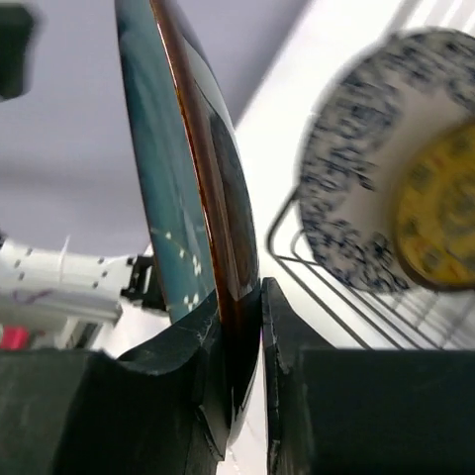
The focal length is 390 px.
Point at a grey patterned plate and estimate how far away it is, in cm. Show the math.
Pixel: (430, 79)
Edges: (322, 264), (471, 36)
Span in the image = √((471 - 322)² + (264 - 36)²) = 272 px
Actual span ≈ 20.5 cm
Depth = focal length · actual span / span in the image = 390 · 20.5 / 272 = 29.4 cm
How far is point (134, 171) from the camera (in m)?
0.804
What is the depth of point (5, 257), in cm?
53.7
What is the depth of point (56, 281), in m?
0.543
